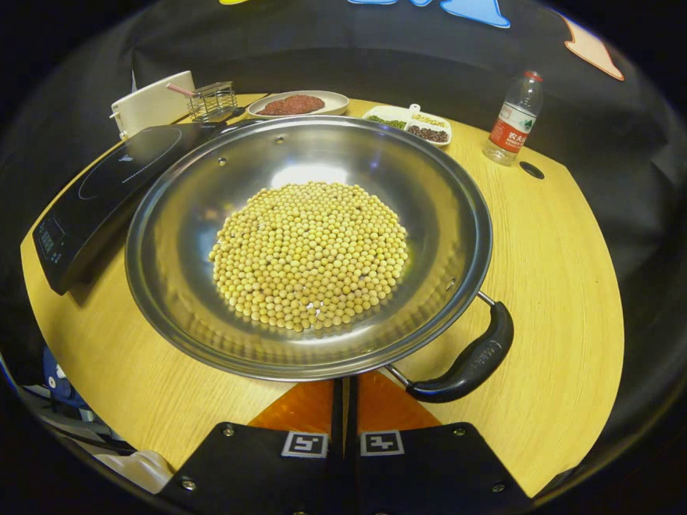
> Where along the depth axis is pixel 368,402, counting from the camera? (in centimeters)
Maybe 9.2 cm.
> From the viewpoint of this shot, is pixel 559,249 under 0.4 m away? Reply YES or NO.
YES
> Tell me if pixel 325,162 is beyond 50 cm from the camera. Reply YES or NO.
NO
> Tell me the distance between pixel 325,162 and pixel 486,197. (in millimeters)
Approximately 217 mm.
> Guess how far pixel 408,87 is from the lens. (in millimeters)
About 433 mm from the camera.
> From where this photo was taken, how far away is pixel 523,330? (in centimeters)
Pixel 523,330 sits about 17.7 cm away.
